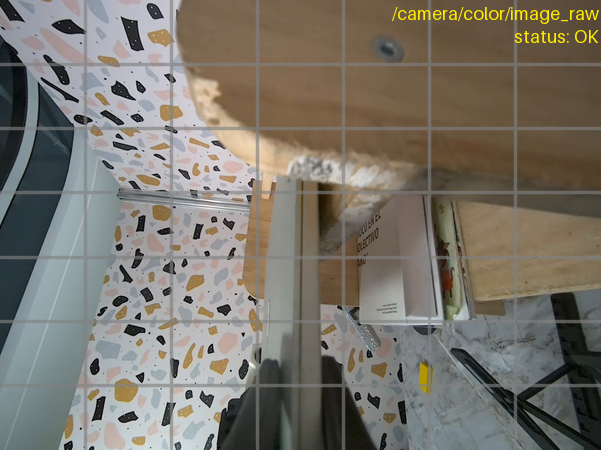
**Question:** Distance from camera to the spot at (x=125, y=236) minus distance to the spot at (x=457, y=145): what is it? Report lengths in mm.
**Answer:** roughly 791 millimeters

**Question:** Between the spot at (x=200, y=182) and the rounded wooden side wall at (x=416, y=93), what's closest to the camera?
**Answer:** the rounded wooden side wall at (x=416, y=93)

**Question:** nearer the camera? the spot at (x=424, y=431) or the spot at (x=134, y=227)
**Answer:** the spot at (x=424, y=431)

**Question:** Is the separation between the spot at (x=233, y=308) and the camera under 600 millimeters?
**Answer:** no

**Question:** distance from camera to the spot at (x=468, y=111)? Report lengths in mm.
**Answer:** roughly 68 millimeters

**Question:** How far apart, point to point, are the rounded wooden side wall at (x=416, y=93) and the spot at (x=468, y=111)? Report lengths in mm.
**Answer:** roughly 15 millimeters

